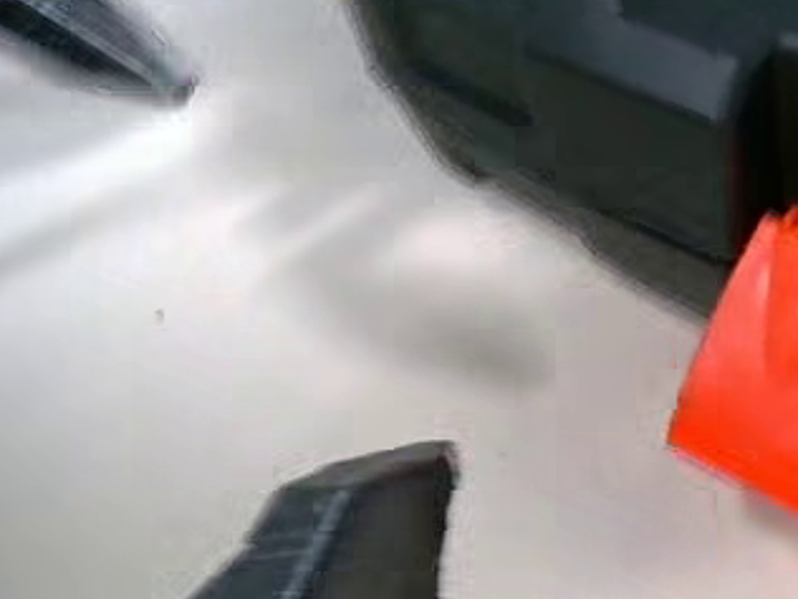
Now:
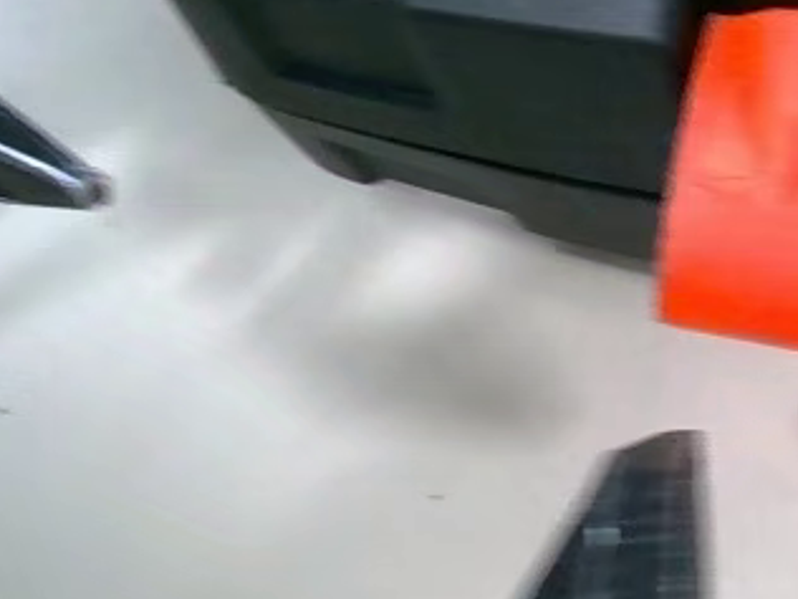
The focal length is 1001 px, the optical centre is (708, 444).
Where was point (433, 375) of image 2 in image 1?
[449, 333]
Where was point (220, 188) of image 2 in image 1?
[306, 139]
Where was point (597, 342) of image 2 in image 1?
[603, 332]
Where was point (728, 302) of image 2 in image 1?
moved
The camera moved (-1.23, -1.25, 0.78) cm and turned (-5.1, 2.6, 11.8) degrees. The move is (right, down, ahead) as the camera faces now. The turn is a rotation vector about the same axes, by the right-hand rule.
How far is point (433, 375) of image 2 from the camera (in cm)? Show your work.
Same point in image 1: (449, 333)
Lens distortion: small
With the camera's turn undone = (449, 333) rotated by (5.1, -2.6, -11.8) degrees = (370, 302)
Shift in y = 302 − 375 = -73 px
Pixels from centre = 302 − 444 = -142 px
Depth = (focal length × move down − pixels from centre × move ahead) ÷ shift = (1001 × (-1.25) − (-142) × 0.78) ÷ (-73) = (-1251.25 − (-110.76)) ÷ (-73) = -1140.49 ÷ (-73) = 15.6 cm
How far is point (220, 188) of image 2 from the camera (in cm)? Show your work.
Same point in image 1: (306, 139)
Lens distortion: small
With the camera's turn undone = (306, 139) rotated by (5.1, -2.6, -11.8) degrees = (174, 131)
Shift in y = 131 − 188 = -57 px
Pixels from centre = 131 − 444 = -313 px
Depth = (focal length × move down − pixels from centre × move ahead) ÷ shift = (1001 × (-1.25) − (-313) × 0.78) ÷ (-57) = (-1251.25 − (-244.14)) ÷ (-57) = -1007.11 ÷ (-57) = 17.7 cm
